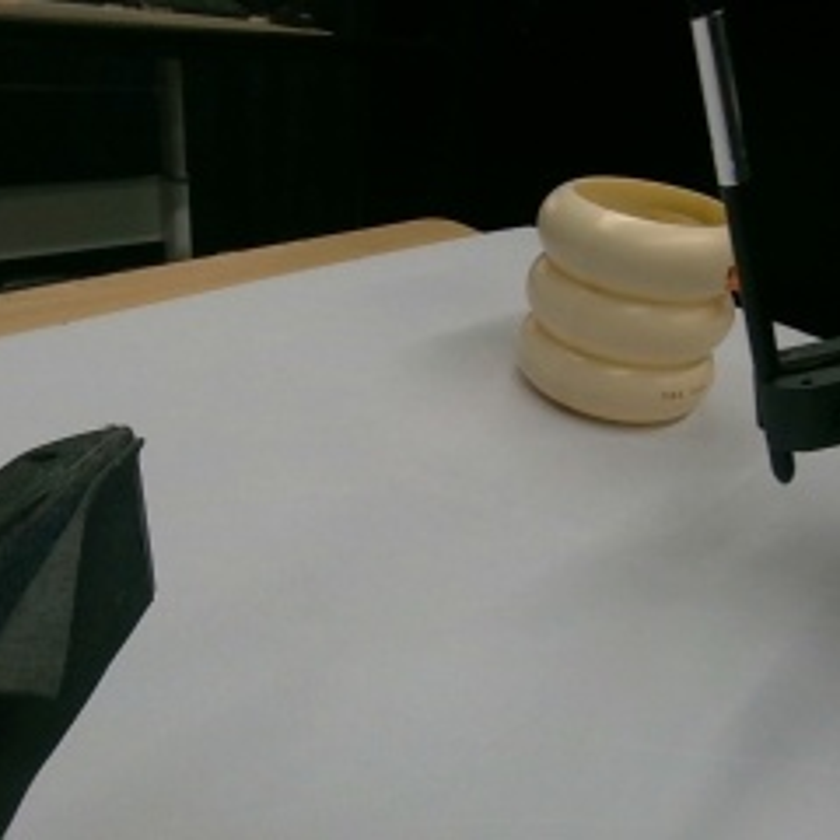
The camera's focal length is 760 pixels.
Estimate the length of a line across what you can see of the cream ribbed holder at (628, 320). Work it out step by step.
Actual size ≈ 12.3 cm
Opposite edges: (611, 417), (649, 182)
Size in the image = √((649 − 611)² + (417 − 182)²) = 238 px
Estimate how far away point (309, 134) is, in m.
2.01
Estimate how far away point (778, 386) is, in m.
0.22
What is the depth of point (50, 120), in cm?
150.3
